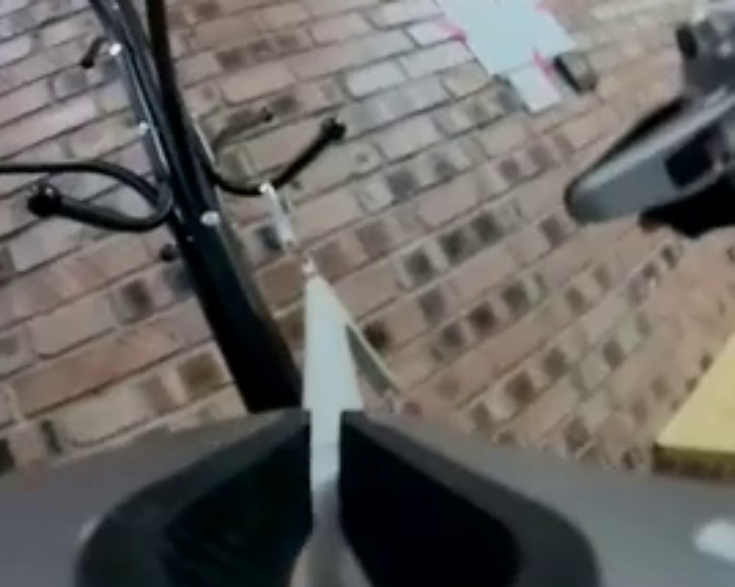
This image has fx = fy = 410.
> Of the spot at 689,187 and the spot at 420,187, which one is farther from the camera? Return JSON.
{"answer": "spot at 420,187"}
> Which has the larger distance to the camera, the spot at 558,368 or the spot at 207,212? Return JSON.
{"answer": "spot at 558,368"}
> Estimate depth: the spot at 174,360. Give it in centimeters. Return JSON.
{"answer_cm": 49.3}
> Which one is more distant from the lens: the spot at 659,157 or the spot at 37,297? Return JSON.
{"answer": "spot at 37,297"}
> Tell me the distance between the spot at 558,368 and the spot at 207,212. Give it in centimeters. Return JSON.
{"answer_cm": 58.7}
